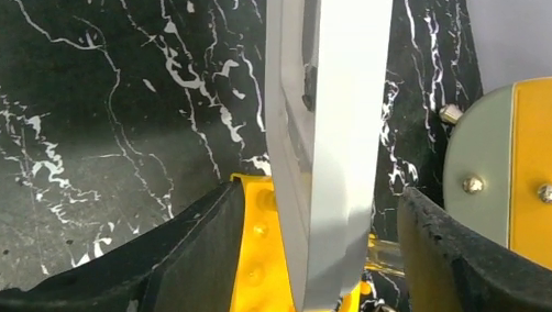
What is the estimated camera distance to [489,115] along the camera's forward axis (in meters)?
0.487

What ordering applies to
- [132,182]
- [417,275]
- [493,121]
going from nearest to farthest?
[417,275]
[132,182]
[493,121]

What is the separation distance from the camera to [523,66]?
0.609m

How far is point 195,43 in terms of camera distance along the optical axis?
0.315 m

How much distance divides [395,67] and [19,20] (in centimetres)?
34.9

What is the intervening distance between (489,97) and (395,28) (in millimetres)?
127

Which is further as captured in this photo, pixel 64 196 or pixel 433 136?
pixel 433 136

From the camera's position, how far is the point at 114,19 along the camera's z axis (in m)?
0.278

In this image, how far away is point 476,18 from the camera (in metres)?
0.609

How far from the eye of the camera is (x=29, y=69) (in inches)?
9.84

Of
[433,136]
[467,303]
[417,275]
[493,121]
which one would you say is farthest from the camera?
[433,136]

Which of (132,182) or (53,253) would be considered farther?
(132,182)

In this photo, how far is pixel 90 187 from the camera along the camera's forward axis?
0.905 ft

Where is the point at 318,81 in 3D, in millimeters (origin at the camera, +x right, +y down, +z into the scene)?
(10, -17, 110)

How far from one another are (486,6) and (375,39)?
0.580 meters

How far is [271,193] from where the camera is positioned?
339mm

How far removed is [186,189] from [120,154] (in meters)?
0.051

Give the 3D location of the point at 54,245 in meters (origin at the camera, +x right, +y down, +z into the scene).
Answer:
(-0.116, 0.047, 0.266)

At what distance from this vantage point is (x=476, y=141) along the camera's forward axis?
19.61 inches

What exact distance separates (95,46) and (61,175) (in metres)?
0.072

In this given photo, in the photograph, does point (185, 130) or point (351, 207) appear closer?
point (351, 207)

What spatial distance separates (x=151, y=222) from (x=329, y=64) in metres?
0.222

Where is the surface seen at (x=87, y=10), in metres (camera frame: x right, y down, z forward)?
(-0.102, -0.080, 0.266)
